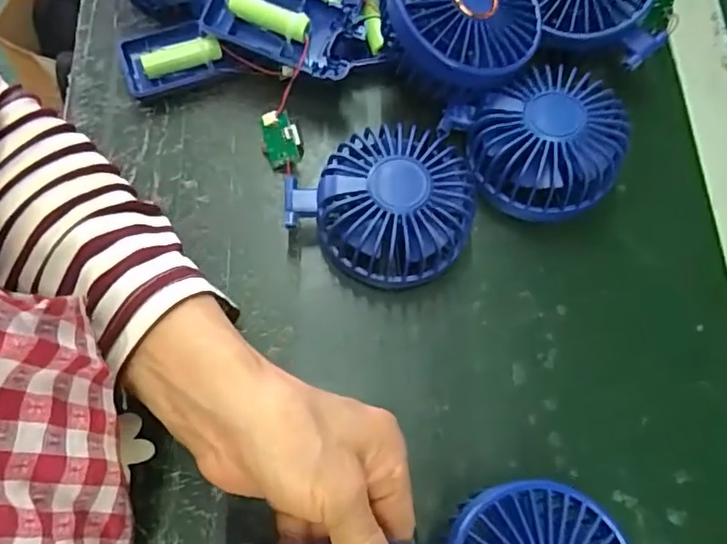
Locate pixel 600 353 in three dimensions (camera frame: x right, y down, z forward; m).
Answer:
(0.132, 0.046, 0.322)

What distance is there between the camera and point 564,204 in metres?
0.324

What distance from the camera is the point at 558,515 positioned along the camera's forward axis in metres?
0.255

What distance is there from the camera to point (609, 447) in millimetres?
307

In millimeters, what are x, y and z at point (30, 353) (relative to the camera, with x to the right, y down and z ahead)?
(-103, 25, 174)

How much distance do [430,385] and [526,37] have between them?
201 millimetres

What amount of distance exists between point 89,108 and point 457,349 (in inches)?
10.78

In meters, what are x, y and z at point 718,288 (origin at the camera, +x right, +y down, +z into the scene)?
(0.207, 0.009, 0.338)

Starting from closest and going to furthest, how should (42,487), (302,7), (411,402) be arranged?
(42,487)
(411,402)
(302,7)

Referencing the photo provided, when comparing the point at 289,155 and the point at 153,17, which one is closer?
the point at 289,155

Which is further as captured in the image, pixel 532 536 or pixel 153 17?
pixel 153 17

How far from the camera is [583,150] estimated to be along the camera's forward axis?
31.3 centimetres

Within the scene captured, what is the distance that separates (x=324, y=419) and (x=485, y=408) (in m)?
0.115

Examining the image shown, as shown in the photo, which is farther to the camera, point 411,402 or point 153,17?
point 153,17

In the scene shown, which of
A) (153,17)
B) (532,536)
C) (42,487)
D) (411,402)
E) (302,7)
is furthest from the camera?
(153,17)

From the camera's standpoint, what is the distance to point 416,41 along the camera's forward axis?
30.5cm

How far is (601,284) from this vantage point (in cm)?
33.7

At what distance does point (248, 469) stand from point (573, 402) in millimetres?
183

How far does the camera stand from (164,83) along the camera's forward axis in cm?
35.5

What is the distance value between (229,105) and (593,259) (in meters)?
0.246

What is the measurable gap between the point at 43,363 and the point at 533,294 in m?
0.252

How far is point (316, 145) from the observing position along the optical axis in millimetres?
364

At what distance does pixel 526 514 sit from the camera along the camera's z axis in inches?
9.95
